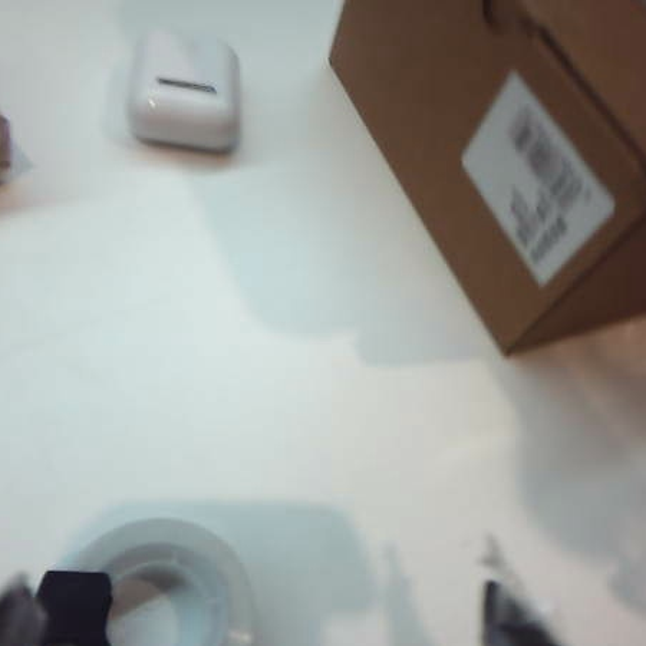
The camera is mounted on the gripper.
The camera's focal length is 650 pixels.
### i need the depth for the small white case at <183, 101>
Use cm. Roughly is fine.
~24 cm

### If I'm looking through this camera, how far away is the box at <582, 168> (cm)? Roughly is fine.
~19 cm

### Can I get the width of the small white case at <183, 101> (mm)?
~39 mm

